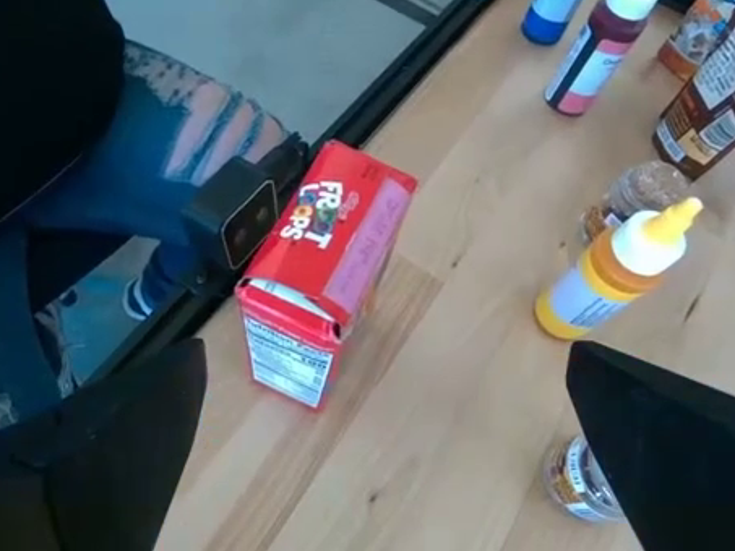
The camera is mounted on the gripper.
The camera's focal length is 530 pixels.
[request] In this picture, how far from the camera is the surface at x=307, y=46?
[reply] That's 155.7 centimeters.
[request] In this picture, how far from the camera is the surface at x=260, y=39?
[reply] That's 154.7 centimeters.
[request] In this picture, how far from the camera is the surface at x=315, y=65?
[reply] That's 152.5 centimeters.
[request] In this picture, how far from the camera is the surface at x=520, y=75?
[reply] That's 41.8 centimeters.
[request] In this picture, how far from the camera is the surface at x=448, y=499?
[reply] That's 26.8 centimeters.
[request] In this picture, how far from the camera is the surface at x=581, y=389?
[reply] That's 10.4 centimeters.
